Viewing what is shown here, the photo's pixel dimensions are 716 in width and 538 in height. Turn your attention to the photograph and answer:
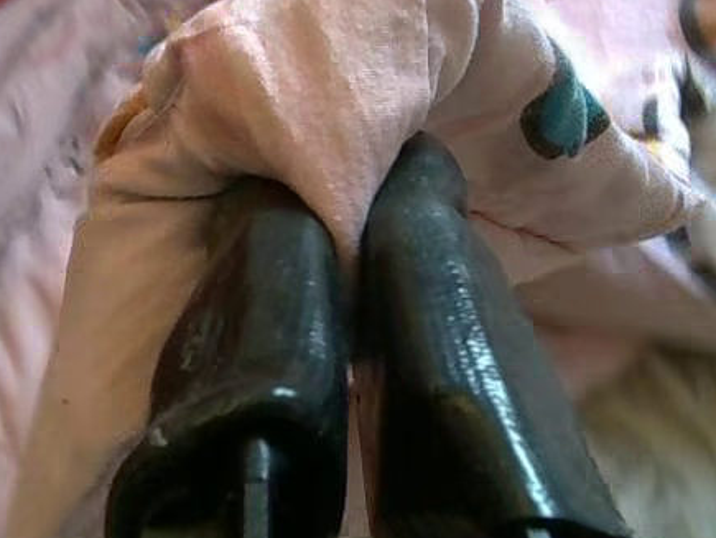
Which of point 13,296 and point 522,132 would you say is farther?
point 13,296

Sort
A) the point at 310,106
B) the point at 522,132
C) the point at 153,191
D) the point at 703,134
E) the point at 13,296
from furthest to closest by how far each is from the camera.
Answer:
1. the point at 13,296
2. the point at 703,134
3. the point at 522,132
4. the point at 153,191
5. the point at 310,106

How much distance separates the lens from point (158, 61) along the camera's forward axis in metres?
0.084

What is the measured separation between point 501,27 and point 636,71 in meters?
0.377

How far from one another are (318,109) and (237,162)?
0.044ft

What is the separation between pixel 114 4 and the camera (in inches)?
20.66

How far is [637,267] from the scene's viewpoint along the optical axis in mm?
285

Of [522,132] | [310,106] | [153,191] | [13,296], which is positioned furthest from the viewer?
[13,296]

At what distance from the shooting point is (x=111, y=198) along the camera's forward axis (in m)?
0.100

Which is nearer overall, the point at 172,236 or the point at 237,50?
the point at 237,50

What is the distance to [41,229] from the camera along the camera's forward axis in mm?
406

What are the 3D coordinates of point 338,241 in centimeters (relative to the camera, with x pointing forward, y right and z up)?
(7.0, -0.2, 0.3)

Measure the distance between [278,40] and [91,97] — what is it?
45.0 cm

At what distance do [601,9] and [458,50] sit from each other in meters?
0.445

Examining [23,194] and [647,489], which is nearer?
[647,489]

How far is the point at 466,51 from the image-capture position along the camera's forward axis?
0.090m

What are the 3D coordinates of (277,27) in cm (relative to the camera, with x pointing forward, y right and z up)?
(7.7, -1.0, 2.9)

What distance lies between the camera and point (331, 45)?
0.076m

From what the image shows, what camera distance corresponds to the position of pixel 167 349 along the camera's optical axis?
6.2 centimetres

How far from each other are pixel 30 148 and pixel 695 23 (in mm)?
460

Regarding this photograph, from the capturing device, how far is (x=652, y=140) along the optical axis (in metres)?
0.284

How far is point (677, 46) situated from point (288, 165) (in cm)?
45.2

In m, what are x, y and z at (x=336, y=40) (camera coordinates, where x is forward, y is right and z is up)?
(0.076, -0.003, 0.027)
